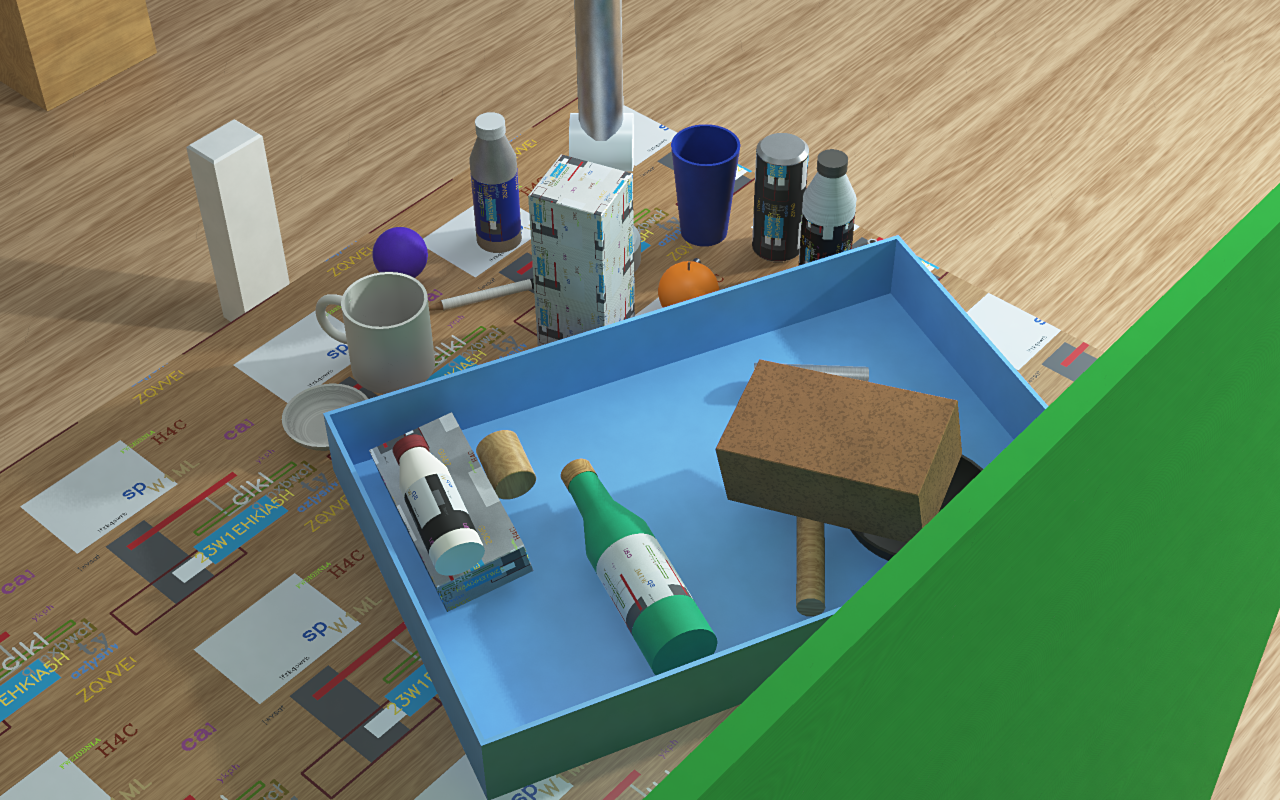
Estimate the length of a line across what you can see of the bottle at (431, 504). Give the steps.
True span ≈ 4.4 cm
Edge pixels: (411, 514), (458, 493)
Span in the image = √((458 - 411)² + (514 - 493)²) = 51 px
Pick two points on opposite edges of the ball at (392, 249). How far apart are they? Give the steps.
True span ≈ 5.6 cm
Edge pixels: (373, 247), (427, 255)
Span in the image = √((427 - 373)² + (255 - 247)²) = 55 px
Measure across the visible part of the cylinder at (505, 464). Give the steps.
True span ≈ 6.2 cm
Edge pixels: (491, 433), (520, 495)
Span in the image = √((520 - 491)² + (495 - 433)²) = 68 px
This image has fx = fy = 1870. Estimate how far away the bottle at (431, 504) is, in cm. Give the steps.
Distance from the camera = focal length · true span / span in the image = 1870 · 4.4 / 51 = 161.3 cm
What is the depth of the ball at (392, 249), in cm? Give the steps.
Distance from the camera = focal length · true span / span in the image = 1870 · 5.6 / 55 = 190.4 cm
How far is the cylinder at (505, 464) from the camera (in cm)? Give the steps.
Distance from the camera = focal length · true span / span in the image = 1870 · 6.2 / 68 = 170.5 cm
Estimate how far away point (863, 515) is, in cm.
160.7
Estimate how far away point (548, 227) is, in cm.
173.2
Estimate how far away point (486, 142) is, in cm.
188.4
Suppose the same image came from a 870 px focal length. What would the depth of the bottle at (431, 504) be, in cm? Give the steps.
Distance from the camera = focal length · true span / span in the image = 870 · 4.4 / 51 = 75.1 cm
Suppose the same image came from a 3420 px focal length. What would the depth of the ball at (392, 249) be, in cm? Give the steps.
Distance from the camera = focal length · true span / span in the image = 3420 · 5.6 / 55 = 348.2 cm
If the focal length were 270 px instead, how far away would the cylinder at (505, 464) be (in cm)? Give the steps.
Distance from the camera = focal length · true span / span in the image = 270 · 6.2 / 68 = 24.6 cm
